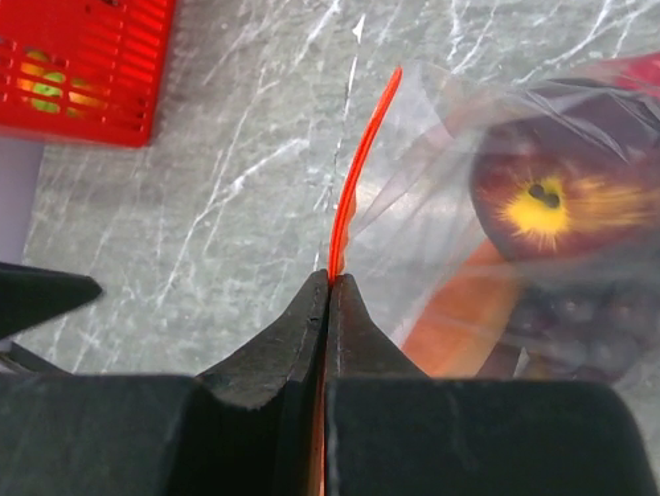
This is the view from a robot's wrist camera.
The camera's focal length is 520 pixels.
> Given the point at (367, 89) and the point at (155, 69), return the one farther from the camera.
The point at (155, 69)
> Guess how far the point at (176, 289) is from the lens. In inches, please.
22.1 in
> How far is the point at (150, 76) from me, looking through this camera in inches?
23.1 in
> From the camera's viewpoint, is the point at (602, 478) closer in than the point at (95, 216)?
Yes
> Quick one: depth of the point at (42, 132) in inches?
19.8 in
